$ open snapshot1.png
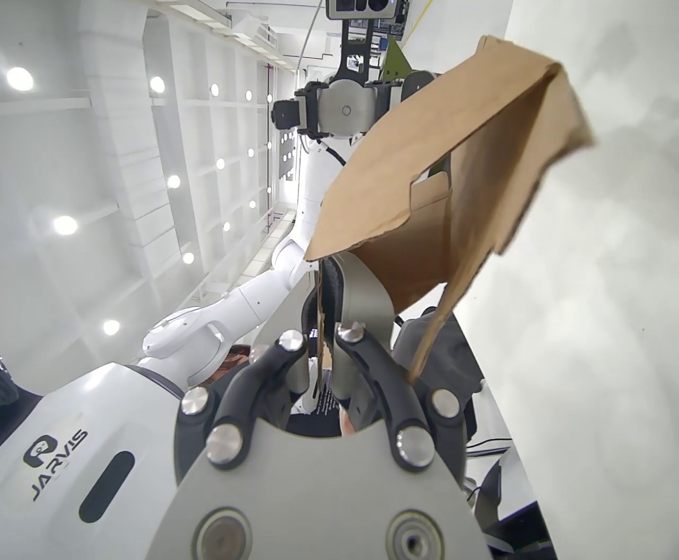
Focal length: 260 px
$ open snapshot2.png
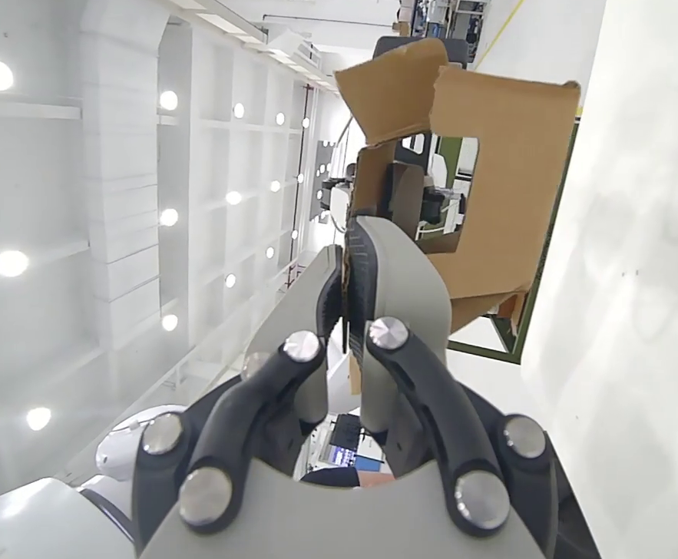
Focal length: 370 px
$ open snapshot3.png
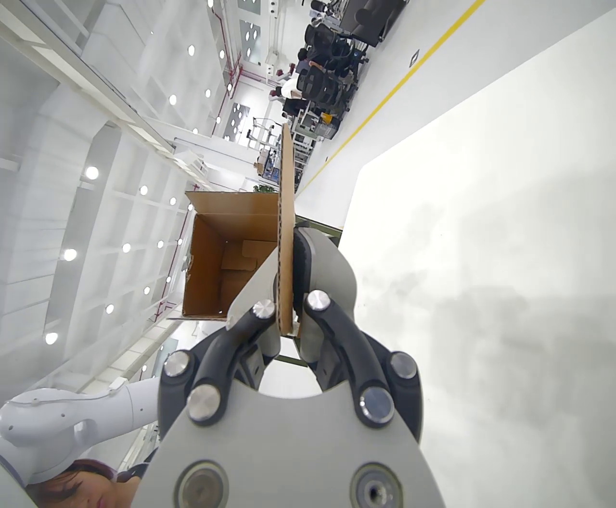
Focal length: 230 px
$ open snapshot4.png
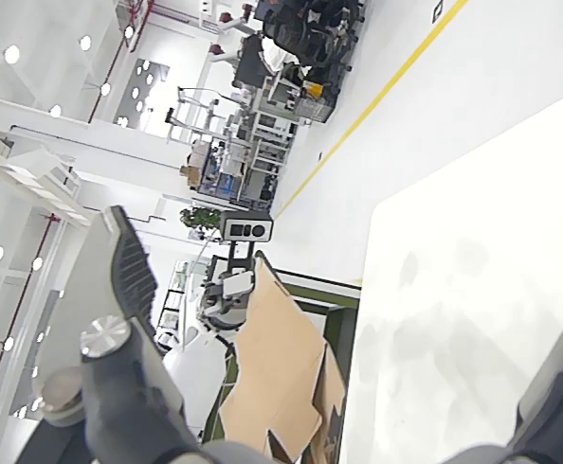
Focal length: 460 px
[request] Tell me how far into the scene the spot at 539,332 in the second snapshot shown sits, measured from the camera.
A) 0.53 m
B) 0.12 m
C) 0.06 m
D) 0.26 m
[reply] A
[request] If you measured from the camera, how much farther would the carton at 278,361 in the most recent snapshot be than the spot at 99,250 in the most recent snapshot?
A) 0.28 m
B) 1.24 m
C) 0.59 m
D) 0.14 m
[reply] A
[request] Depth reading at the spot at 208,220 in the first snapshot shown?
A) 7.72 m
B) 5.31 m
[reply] B
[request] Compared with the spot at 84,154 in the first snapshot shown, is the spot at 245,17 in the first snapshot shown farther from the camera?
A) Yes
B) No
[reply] A
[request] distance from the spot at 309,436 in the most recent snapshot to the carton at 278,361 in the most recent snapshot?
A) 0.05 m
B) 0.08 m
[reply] B
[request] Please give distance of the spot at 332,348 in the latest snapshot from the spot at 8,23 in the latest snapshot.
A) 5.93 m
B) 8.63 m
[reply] A
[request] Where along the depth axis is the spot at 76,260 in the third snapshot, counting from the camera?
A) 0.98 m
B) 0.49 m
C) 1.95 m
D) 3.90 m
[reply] D
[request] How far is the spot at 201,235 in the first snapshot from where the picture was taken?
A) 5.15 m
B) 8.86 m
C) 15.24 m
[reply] A
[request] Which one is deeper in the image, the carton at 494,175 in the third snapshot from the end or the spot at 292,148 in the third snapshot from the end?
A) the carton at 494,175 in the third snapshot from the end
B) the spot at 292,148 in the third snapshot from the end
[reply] B
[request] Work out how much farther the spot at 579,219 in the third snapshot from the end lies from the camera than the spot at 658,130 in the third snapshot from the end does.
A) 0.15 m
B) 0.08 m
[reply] A
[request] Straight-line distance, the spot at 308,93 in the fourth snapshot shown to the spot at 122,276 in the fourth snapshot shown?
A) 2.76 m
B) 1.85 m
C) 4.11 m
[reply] C
